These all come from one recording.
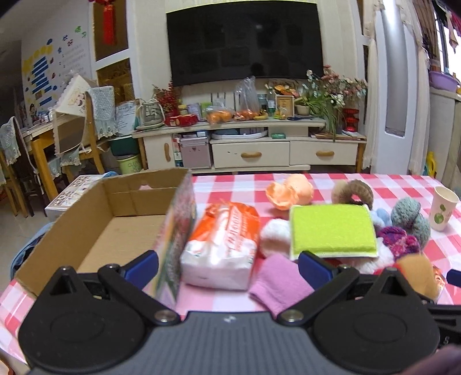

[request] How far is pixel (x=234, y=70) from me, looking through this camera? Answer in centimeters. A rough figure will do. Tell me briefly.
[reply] Depth: 139 cm.
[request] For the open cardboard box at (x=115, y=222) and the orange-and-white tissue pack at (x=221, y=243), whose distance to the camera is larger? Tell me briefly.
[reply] the open cardboard box
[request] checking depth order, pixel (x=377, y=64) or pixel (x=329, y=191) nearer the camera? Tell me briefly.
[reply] Pixel (x=329, y=191) is closer.
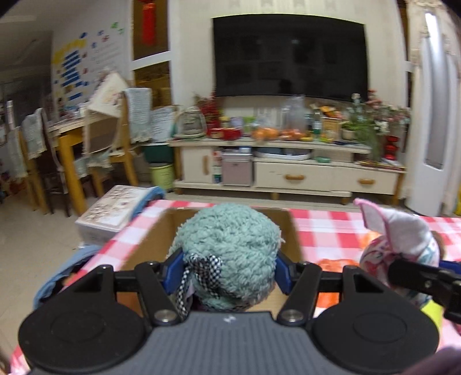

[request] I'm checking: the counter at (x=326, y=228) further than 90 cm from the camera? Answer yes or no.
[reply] No
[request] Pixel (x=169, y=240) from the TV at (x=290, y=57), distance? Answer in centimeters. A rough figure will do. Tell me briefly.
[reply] It's about 149 cm.
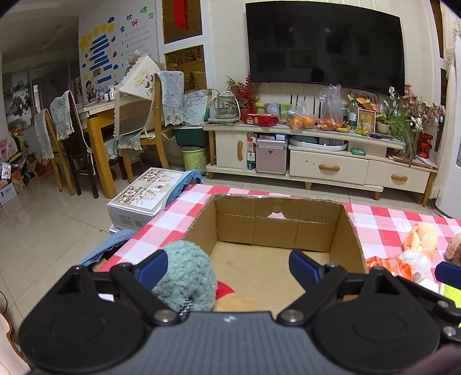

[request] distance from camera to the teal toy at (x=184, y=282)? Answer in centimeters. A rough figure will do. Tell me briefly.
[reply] 16 cm.
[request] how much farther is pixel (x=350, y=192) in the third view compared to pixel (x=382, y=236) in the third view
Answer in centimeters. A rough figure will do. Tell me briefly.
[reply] 96 cm farther.
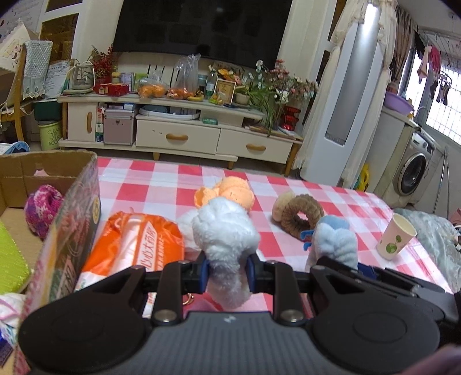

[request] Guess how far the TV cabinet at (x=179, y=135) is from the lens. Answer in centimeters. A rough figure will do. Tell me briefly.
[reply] Somewhere near 127 cm.
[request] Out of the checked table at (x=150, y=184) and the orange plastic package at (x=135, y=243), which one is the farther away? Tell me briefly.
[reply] The checked table, it's more distant.
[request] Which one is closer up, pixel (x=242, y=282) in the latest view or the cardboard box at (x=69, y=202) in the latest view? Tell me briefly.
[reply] Looks like pixel (x=242, y=282) in the latest view.
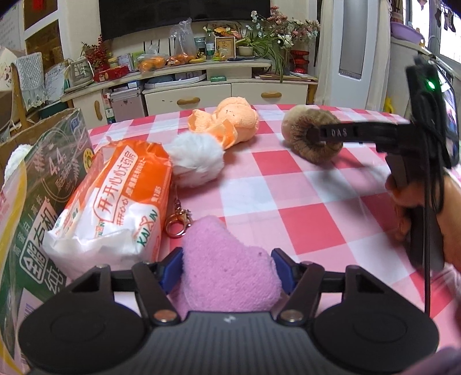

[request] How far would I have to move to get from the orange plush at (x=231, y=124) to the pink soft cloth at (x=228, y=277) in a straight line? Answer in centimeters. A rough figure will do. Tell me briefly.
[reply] Approximately 18 cm.
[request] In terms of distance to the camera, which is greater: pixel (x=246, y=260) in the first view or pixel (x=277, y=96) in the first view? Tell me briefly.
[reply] Farther: pixel (x=277, y=96) in the first view
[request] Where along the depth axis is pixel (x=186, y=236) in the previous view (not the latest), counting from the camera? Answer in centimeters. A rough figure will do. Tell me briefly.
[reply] I'd estimate 24 cm.
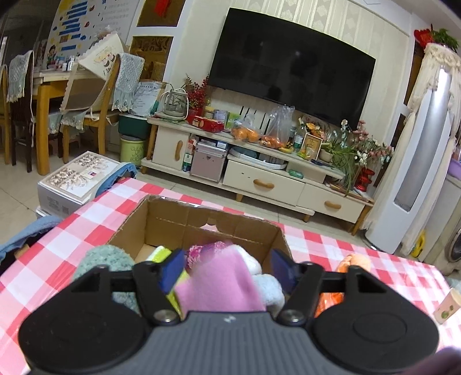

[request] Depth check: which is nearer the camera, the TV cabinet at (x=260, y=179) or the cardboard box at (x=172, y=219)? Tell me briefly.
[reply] The cardboard box.
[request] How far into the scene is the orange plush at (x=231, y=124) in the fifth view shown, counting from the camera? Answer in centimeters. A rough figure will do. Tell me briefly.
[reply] The camera is 24 cm from the orange plush at (x=231, y=124) in the fifth view shown.
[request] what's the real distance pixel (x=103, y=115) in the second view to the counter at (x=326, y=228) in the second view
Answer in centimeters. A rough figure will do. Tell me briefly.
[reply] Straight line: 152 cm.
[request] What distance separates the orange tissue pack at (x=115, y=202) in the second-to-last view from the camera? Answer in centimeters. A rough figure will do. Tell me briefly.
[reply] That's 13 cm.
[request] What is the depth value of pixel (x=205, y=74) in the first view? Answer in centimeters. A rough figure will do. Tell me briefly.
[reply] Close to 142 cm.
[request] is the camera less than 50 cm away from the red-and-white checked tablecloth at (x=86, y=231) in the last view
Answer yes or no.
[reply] Yes
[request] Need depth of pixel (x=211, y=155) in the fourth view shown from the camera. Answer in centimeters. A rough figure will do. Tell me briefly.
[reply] 138 cm, roughly.
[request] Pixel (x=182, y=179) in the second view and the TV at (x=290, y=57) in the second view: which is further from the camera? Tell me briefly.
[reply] Pixel (x=182, y=179) in the second view is more distant.
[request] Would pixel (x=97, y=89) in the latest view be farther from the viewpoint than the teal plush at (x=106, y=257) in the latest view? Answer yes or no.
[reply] Yes
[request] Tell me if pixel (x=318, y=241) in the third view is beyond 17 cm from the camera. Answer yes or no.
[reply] Yes
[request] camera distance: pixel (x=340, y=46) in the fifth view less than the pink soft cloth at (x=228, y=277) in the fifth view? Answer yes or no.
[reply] No
